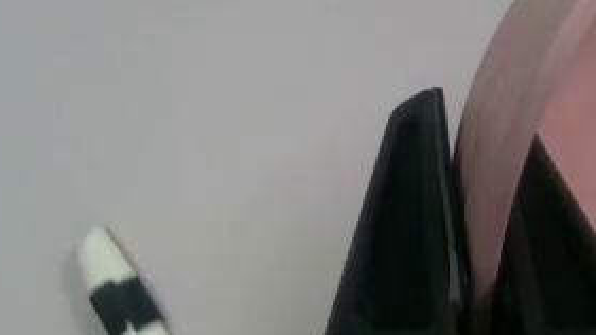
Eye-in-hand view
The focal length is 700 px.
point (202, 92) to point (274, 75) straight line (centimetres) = 4
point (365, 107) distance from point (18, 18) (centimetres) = 22
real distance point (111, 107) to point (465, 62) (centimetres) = 22
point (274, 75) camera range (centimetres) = 43
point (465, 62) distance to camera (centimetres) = 44
